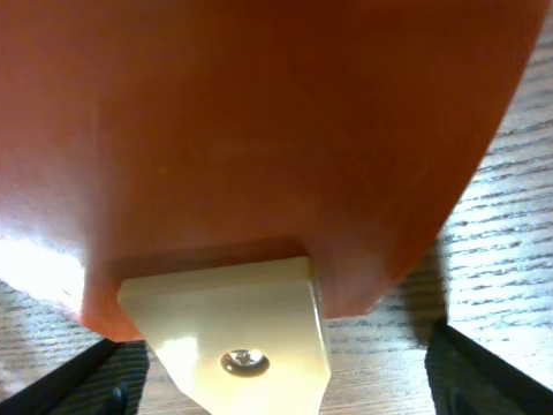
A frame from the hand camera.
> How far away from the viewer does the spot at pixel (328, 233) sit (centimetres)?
6.1 cm
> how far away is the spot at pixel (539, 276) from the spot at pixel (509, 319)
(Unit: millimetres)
16 mm
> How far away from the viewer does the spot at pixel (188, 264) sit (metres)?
0.066 m
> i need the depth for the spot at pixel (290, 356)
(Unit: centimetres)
7.1 cm
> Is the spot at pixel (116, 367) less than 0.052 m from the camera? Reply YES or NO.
NO
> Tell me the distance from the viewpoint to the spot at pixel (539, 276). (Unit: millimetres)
83 mm
